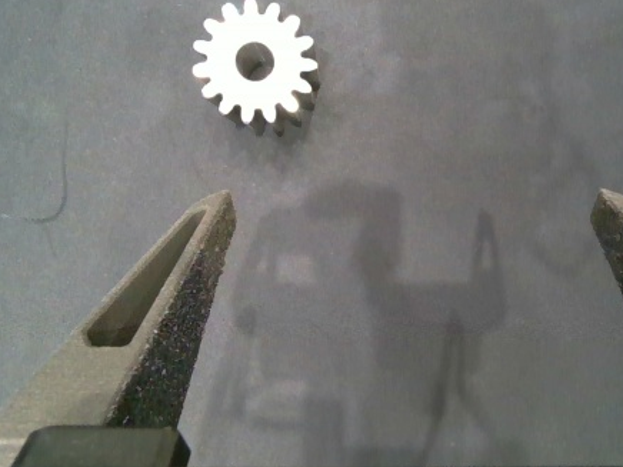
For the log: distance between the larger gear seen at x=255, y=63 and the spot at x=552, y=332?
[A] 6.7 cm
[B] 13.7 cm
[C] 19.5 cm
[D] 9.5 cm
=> C
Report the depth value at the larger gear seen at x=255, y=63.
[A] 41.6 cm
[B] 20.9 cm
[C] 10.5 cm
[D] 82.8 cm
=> B
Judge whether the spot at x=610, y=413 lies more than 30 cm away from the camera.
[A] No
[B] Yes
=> A
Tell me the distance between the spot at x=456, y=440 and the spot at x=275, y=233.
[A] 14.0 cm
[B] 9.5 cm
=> A
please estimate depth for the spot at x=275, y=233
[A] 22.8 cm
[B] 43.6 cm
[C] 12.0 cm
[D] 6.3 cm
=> A
